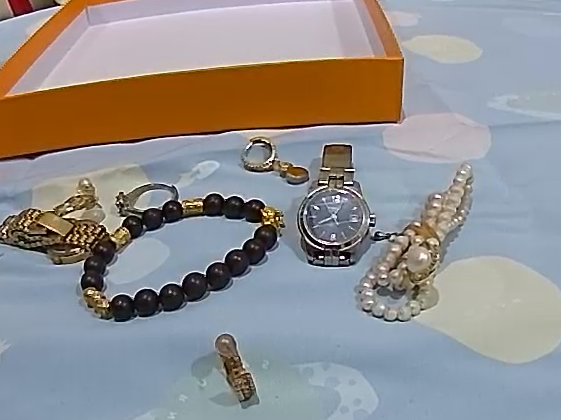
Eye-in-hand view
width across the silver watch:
24 millimeters
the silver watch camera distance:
207 millimeters
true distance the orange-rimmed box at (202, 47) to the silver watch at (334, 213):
216 millimeters
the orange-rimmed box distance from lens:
362 millimeters
